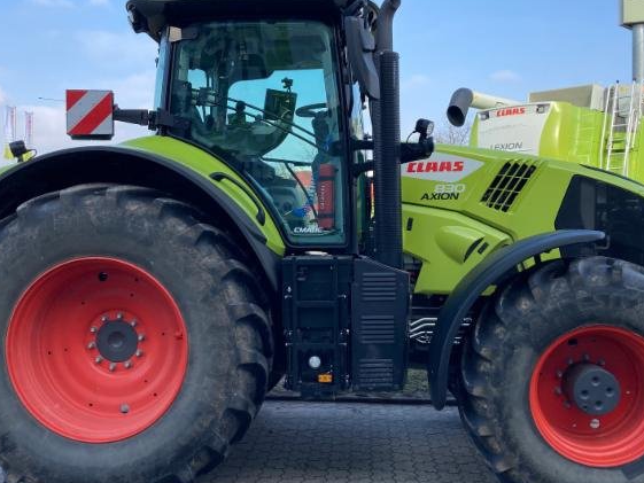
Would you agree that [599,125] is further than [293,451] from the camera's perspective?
Yes

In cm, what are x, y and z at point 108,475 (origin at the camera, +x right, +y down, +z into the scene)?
(-94, 103, 318)

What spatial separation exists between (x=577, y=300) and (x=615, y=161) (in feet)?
26.4

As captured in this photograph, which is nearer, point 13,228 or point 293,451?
point 13,228

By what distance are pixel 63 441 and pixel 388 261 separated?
170 centimetres

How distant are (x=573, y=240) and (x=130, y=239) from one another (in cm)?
200

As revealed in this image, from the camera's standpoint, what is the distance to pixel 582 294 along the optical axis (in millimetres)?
3116

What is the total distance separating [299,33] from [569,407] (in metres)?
2.22

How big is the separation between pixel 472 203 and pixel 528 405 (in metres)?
1.26

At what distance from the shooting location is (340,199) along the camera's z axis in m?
3.53

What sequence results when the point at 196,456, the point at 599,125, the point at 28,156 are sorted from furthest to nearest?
the point at 599,125 > the point at 28,156 > the point at 196,456

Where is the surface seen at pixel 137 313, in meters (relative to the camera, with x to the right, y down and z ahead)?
(-0.88, 0.35, 3.44)

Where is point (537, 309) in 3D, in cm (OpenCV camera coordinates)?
(95, 30, 313)

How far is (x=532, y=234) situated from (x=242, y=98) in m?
1.71

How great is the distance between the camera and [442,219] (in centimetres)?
389

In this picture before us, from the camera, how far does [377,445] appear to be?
4098 millimetres

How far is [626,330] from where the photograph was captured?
10.3 ft

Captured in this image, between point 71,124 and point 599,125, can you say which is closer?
point 71,124

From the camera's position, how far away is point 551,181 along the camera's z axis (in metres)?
3.85

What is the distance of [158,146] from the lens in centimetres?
353

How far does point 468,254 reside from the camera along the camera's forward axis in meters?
3.80

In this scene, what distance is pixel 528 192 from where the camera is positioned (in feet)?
12.7

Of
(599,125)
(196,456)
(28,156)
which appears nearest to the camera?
(196,456)
